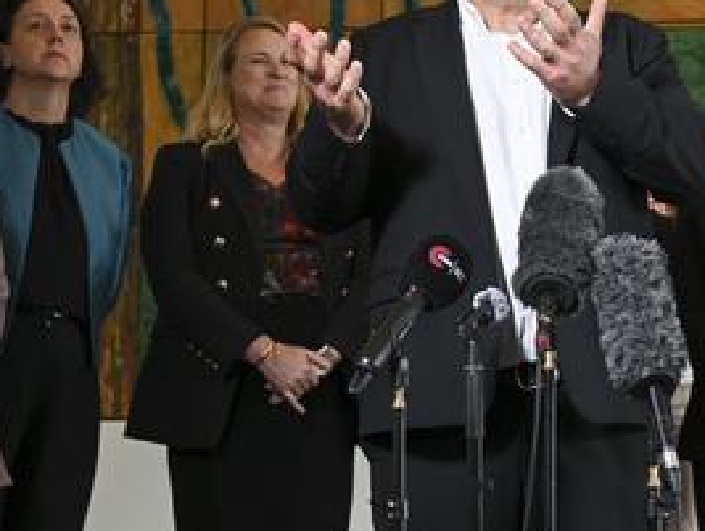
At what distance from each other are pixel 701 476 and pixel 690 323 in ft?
1.17

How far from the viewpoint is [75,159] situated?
4.92 m

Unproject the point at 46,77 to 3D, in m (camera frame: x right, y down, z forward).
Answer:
(-0.65, -0.40, 4.92)

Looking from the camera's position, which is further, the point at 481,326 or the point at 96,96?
the point at 96,96

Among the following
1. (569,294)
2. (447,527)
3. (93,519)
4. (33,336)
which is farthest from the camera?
(93,519)

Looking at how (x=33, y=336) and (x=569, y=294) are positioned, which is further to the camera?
(x=33, y=336)

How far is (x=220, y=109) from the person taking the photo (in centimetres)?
519

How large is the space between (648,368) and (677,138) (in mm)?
573

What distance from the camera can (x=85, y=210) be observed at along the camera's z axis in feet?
16.0

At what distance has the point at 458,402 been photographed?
3.41 m

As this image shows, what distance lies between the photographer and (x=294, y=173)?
355 centimetres

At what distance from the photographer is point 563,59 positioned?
3154 mm

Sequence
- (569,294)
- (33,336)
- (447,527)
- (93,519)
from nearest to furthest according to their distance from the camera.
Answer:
(569,294) < (447,527) < (33,336) < (93,519)

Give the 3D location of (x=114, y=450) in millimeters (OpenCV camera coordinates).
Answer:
(-869, 678, 8446)

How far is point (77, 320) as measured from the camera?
15.9ft

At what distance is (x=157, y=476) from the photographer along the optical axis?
27.5ft

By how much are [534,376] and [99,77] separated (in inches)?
86.5

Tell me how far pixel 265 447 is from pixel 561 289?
2.10m

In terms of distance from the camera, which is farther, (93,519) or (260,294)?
(93,519)

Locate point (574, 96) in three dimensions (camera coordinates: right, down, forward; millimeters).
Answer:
(312, -238, 3217)

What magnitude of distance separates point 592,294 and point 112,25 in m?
5.62

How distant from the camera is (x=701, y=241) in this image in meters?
5.33

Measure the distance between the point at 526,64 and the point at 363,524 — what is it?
17.0 ft
